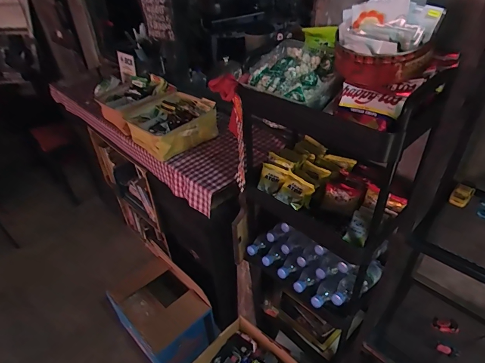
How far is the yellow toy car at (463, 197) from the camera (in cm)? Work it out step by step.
Edge pixels: (467, 185), (456, 206)
Actual size ≈ 5.2 cm
Size in the image = sqrt((467 - 456)^2 + (206 - 185)^2) = 24 px
Focal length ≈ 330 px
Distance = focal length * actual size / size in the image = 330 * 5.2 / 24 = 71.5 cm
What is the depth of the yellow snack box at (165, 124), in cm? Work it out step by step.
Edge pixels: (133, 141), (215, 102)
Actual size ≈ 36.0 cm
Size in the image = sqrt((215 - 133)^2 + (141 - 102)^2) = 91 px
Distance = focal length * actual size / size in the image = 330 * 36.0 / 91 = 130.5 cm
